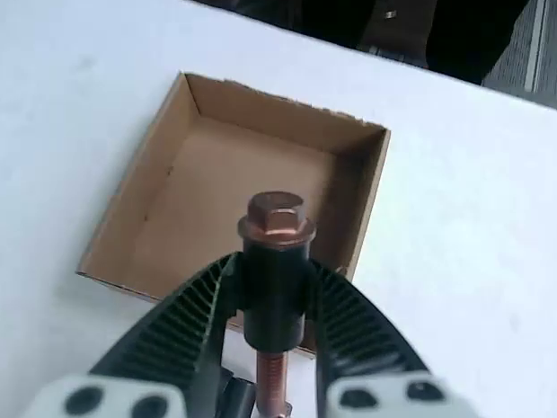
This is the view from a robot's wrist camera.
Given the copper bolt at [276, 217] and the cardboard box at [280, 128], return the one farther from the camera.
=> cardboard box
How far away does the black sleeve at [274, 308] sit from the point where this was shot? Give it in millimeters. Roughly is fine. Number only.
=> 127
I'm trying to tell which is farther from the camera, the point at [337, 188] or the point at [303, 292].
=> point at [337, 188]
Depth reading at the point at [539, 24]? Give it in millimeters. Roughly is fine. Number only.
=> 1307
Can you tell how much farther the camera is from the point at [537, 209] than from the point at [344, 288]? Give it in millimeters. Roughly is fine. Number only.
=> 183
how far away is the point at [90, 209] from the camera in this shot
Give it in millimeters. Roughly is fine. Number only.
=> 300
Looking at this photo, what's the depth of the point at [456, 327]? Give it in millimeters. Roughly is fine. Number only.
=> 268
